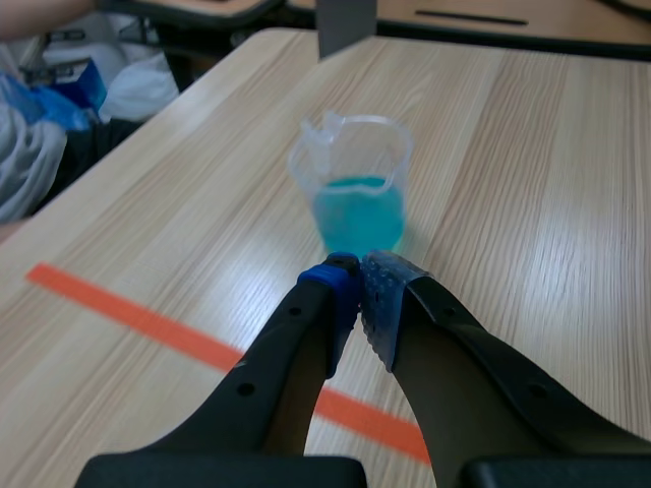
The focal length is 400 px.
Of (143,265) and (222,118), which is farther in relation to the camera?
(222,118)

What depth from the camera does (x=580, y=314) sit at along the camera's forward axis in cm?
28.9

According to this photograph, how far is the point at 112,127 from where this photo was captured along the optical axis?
78.8cm

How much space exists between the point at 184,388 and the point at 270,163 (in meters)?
0.25

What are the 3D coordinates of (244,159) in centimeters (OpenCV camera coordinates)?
(-9.4, -10.4, 44.7)

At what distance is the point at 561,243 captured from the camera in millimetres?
332

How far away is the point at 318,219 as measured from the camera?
31.4cm

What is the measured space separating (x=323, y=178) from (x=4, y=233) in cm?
52.2

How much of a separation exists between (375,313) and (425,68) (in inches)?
20.46

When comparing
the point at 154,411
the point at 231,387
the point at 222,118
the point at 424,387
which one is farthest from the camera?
the point at 222,118

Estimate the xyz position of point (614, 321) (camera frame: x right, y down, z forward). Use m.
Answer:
(0.205, 0.050, 0.283)

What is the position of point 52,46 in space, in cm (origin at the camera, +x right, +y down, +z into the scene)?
(-131.1, -97.9, 187.6)

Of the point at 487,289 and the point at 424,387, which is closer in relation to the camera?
the point at 424,387

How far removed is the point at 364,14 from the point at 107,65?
2.19m

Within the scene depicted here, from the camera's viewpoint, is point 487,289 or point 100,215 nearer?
point 487,289

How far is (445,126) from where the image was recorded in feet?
1.47

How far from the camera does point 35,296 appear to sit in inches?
13.84

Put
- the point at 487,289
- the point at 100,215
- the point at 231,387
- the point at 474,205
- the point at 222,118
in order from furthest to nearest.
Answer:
the point at 222,118
the point at 100,215
the point at 474,205
the point at 487,289
the point at 231,387

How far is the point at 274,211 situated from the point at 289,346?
32.5 cm

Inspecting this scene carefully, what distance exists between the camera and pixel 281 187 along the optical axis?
0.41m

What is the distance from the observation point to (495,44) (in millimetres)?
580

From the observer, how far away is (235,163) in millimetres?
444

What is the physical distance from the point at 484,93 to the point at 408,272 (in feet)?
1.54
